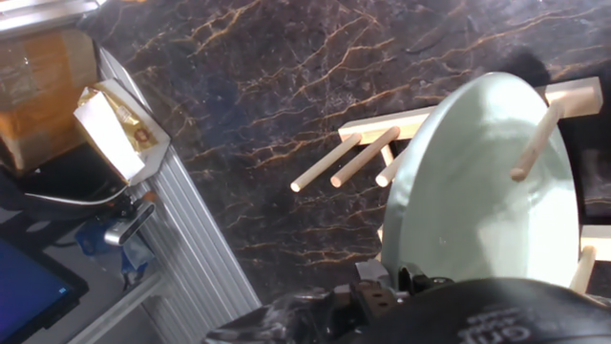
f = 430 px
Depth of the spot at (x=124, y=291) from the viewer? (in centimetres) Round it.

78 cm

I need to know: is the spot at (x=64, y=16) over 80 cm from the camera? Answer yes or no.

No

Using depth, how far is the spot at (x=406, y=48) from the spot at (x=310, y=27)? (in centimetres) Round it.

9 cm

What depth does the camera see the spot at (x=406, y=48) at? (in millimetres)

358 mm

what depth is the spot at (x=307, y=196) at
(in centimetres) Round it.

50 cm

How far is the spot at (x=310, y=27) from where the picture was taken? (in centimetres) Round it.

40 cm

